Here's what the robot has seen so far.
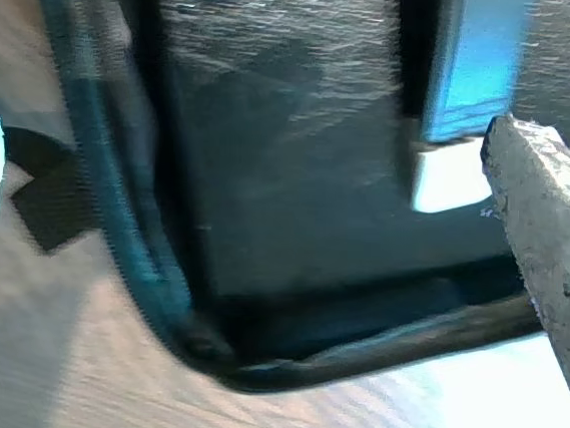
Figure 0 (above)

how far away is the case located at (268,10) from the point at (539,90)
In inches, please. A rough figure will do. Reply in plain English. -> ~4 in
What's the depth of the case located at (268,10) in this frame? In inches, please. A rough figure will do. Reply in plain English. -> Approximately 7 in.
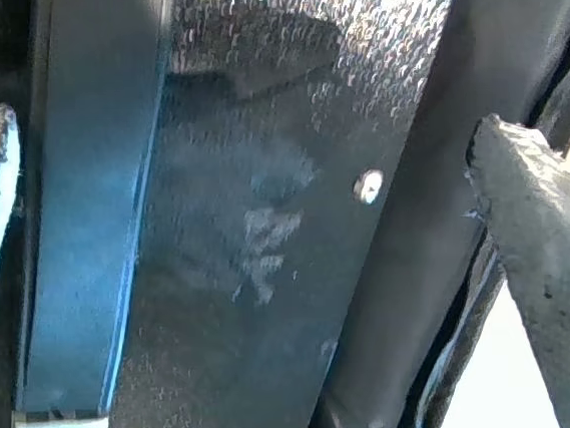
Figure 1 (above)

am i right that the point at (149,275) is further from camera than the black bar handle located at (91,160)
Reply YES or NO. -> YES
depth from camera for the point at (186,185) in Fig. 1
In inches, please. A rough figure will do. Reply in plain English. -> Maybe 6 in.
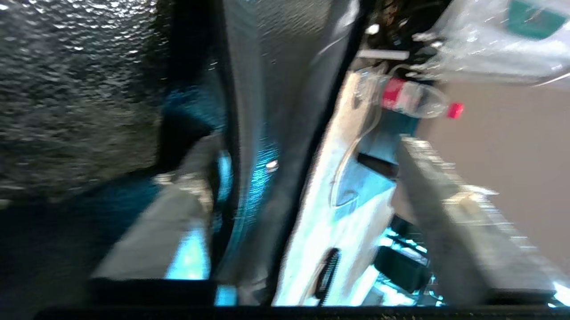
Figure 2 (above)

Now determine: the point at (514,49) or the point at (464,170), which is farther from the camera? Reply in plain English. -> The point at (464,170) is farther.
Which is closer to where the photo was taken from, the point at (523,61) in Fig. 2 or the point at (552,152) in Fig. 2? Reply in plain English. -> Going with the point at (523,61) in Fig. 2.
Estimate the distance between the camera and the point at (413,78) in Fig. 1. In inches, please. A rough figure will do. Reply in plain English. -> It's 6 in away.
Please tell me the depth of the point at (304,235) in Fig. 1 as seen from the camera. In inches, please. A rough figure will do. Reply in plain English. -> Close to 7 in.
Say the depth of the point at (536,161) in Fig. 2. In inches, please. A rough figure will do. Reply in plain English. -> 22 in.
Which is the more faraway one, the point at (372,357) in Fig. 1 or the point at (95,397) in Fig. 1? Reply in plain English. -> The point at (372,357) in Fig. 1 is further.
